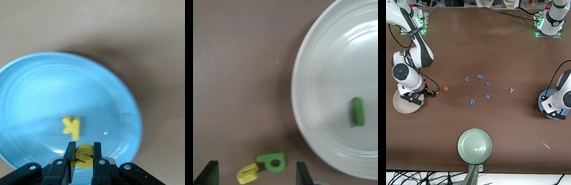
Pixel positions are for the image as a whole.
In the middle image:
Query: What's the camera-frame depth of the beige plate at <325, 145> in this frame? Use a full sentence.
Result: The distance between the lens and the beige plate at <325, 145> is 7.7 inches.
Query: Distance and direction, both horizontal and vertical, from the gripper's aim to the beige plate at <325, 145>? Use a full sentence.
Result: For the TCP to aim directly at the beige plate at <325, 145>, the required in-plane correction is 2.8 inches right and 0.4 inches up.
